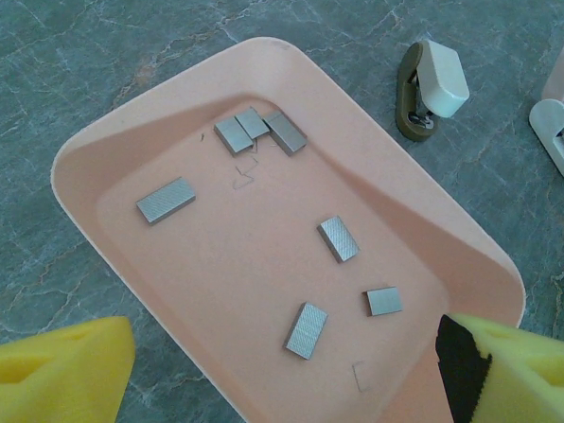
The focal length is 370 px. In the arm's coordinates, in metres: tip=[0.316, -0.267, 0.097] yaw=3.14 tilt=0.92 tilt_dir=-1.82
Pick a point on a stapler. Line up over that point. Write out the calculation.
Stapler: pixel (560, 130)
Where the gripper would land: (231, 348)
Error right in the image ~ 0.226 m
Error up in the image ~ 0.143 m
Image right, in the arm's axes = (cos(yaw), sin(yaw)) = (cos(3.14), sin(3.14)) = (-1.000, 0.002)
Image up, in the arm's axes = (-sin(yaw), cos(yaw)) = (-0.002, -1.000)
Move = error right * image right + error up * image up = 0.226 * (-1.000, 0.002) + 0.143 * (-0.002, -1.000) = (-0.226, -0.143) m
New position = tip + move = (0.316, -0.267) + (-0.226, -0.143) = (0.090, -0.410) m
Length of the move = sqrt((-0.226)**2 + (-0.143)**2) = 0.267 m
Lined up before the move (within 0.02 m)? 0.267 >= 0.02, so no
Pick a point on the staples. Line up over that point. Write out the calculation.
Staples: pixel (339, 238)
Where the gripper would land: (231, 348)
Error right in the image ~ 0.053 m
Error up in the image ~ 0.053 m
Image right, in the arm's axes = (cos(yaw), sin(yaw)) = (cos(3.14), sin(3.14)) = (-1.000, 0.002)
Image up, in the arm's axes = (-sin(yaw), cos(yaw)) = (-0.002, -1.000)
Move = error right * image right + error up * image up = 0.053 * (-1.000, 0.002) + 0.053 * (-0.002, -1.000) = (-0.053, -0.053) m
New position = tip + move = (0.316, -0.267) + (-0.053, -0.053) = (0.263, -0.320) m
Length of the move = sqrt((-0.053)**2 + (-0.053)**2) = 0.075 m
Lined up before the move (within 0.02 m)? 0.075 >= 0.02, so no
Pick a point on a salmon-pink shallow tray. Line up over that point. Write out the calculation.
Salmon-pink shallow tray: pixel (104, 149)
Where the gripper would land: (231, 348)
Error right in the image ~ -0.062 m
Error up in the image ~ 0.076 m
Image right, in the arm's axes = (cos(yaw), sin(yaw)) = (cos(3.14), sin(3.14)) = (-1.000, 0.002)
Image up, in the arm's axes = (-sin(yaw), cos(yaw)) = (-0.002, -1.000)
Move = error right * image right + error up * image up = -0.062 * (-1.000, 0.002) + 0.076 * (-0.002, -1.000) = (0.062, -0.076) m
New position = tip + move = (0.316, -0.267) + (0.062, -0.076) = (0.378, -0.343) m
Length of the move = sqrt(0.062**2 + (-0.076)**2) = 0.098 m
Lined up before the move (within 0.02 m)? 0.098 >= 0.02, so no
